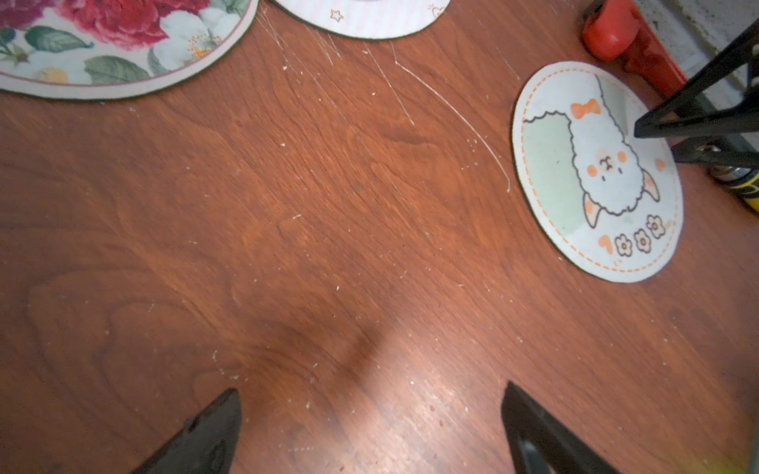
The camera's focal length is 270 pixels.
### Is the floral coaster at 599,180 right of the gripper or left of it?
right

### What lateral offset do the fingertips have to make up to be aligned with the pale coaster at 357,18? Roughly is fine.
left by 1 cm

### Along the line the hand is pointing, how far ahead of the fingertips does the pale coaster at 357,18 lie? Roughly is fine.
16 cm

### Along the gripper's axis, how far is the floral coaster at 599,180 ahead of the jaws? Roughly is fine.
15 cm

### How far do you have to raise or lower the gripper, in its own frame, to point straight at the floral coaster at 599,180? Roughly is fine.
up by 3 cm

